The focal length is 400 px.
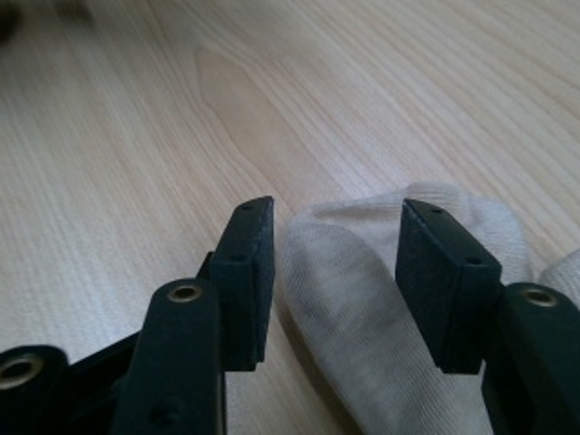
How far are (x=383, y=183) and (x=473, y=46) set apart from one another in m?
0.10

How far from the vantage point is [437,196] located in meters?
0.13

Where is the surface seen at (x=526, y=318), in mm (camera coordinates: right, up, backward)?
(38, -16, -61)

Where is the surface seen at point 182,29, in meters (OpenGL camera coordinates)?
(-0.052, 0.090, -0.191)

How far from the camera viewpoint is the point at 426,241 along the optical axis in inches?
3.25

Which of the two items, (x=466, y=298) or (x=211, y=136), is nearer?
(x=466, y=298)

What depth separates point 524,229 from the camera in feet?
0.45

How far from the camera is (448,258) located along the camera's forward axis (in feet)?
0.24

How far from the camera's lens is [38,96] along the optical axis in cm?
16.9

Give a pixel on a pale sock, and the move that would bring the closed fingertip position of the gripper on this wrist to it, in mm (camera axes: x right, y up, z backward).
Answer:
(356,318), offset (4, -19, 14)

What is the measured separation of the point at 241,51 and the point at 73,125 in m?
0.08

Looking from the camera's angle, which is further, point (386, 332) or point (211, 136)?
point (211, 136)

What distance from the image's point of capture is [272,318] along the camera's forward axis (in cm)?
12.2

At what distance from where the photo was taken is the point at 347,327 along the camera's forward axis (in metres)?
0.10

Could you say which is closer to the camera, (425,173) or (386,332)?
(386,332)

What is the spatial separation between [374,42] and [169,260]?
138 mm

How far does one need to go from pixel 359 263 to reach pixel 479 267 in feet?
0.14

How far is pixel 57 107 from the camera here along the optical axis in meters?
0.17
